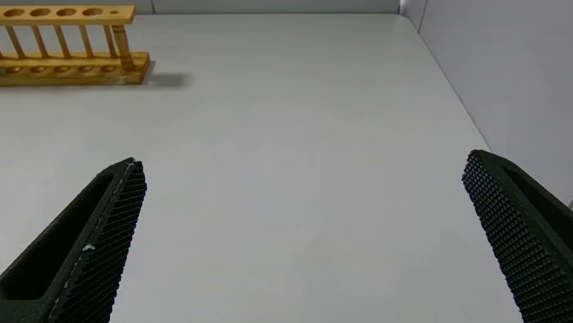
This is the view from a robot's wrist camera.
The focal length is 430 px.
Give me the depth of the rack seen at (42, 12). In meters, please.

~0.526 meters.

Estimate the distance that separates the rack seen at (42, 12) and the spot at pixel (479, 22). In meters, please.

~0.538 meters.

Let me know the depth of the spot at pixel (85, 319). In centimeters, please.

~7.6 centimeters.

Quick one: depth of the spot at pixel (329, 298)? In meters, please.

~0.317 meters.

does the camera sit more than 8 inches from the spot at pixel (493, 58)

Yes.

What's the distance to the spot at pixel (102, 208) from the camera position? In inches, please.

~3.7 inches.

